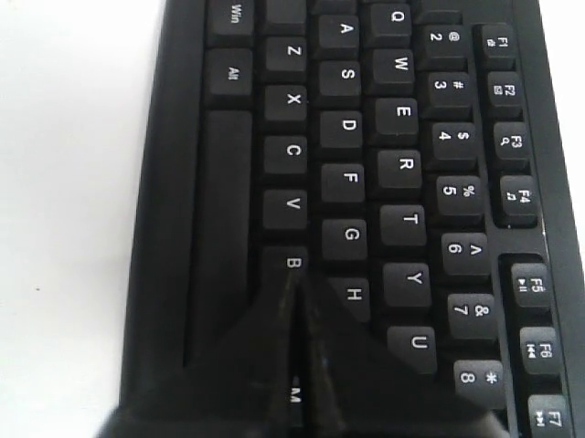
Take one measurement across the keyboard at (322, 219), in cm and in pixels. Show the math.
Actual size ≈ 14.5 cm
Endpoints: (137, 219), (572, 219)
Size in the image = 572 − 137 = 435 px
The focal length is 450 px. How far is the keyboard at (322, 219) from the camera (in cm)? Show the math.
Depth = focal length × actual size / size in the image = 450 × 14.5 / 435 = 15.0 cm
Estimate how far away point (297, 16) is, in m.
0.166
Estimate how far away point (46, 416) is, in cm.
14.8
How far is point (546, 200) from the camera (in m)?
0.151
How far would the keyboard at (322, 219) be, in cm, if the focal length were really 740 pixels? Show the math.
Depth = focal length × actual size / size in the image = 740 × 14.5 / 435 = 24.7 cm
